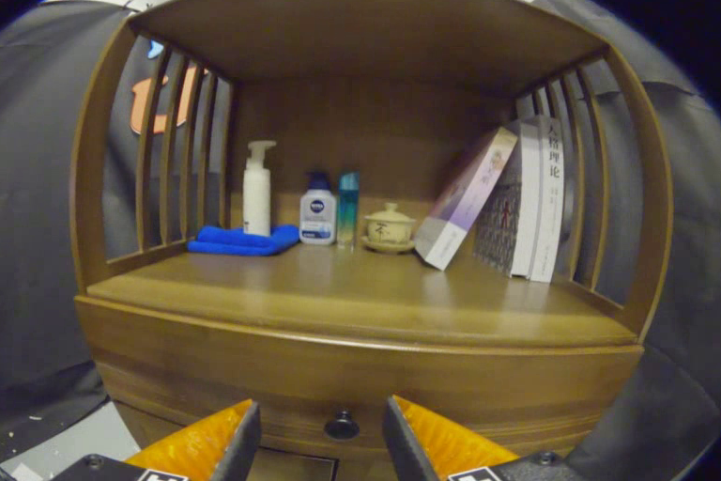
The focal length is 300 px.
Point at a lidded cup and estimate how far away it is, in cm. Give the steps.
Location: (389, 228)
Edges: (365, 225), (413, 229)
Span in pixels = sqrt((413 - 365)**2 + (229 - 225)**2) = 48 px
Physical span ~ 7.2 cm
Distance from the camera = focal length * physical span / span in pixels = 300 * 7.2 / 48 = 45.0 cm
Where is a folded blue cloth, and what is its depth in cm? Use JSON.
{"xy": [242, 241], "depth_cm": 40.6}
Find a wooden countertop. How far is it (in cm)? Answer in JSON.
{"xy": [360, 303], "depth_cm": 23.8}
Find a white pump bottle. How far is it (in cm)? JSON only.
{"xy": [257, 188], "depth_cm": 44.9}
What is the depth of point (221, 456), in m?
0.09
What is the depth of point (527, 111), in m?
0.32
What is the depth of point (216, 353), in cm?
20.6
